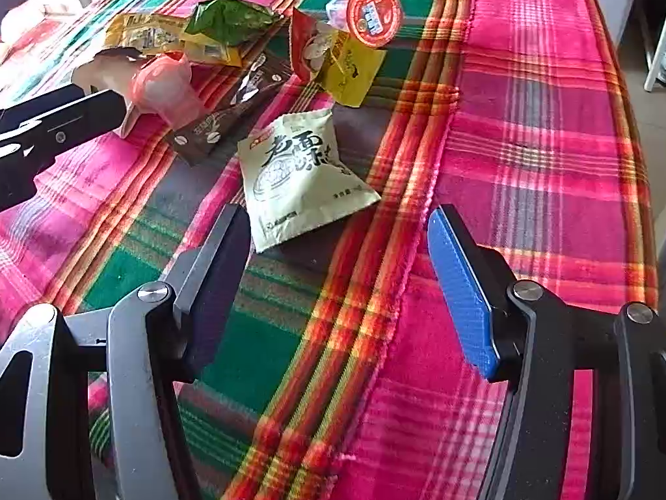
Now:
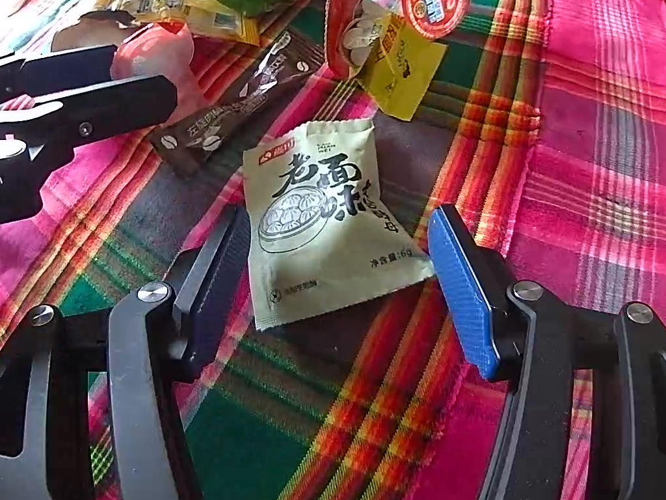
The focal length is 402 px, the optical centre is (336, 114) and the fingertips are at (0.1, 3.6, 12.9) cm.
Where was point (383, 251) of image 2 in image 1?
[341, 188]
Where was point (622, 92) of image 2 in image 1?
[532, 68]
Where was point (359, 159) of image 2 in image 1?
[321, 133]
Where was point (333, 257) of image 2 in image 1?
[306, 194]
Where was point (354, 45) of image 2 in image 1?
[311, 56]
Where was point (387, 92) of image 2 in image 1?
[340, 88]
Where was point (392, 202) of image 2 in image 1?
[348, 161]
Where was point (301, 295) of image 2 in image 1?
[286, 223]
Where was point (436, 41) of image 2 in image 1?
[378, 48]
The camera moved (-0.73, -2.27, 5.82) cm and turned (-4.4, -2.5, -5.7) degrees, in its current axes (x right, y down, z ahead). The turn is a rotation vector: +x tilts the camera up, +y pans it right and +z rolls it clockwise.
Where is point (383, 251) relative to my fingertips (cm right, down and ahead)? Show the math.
In image 1: (341, 188)
Lens distortion: too large to triangulate
Estimated depth ≈ 11.7 cm
Right of the camera ≈ 1.5 cm
Down from the camera ≈ 4.2 cm
Offset = (right, down, depth) - fingertips = (1.5, 4.2, 11.7) - (0.1, 3.6, 12.9) = (1.4, 0.6, -1.2) cm
Is that point where the fingertips would close? yes
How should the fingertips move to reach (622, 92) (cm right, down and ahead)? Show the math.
In image 1: (532, 68)
Lens distortion: too large to triangulate
Estimated depth ≈ 16.3 cm
Right of the camera ≈ 14.3 cm
Down from the camera ≈ -1.1 cm
Offset = (right, down, depth) - fingertips = (14.3, -1.1, 16.3) - (0.1, 3.6, 12.9) = (14.2, -4.7, 3.4) cm
Is that point where the fingertips would close? no
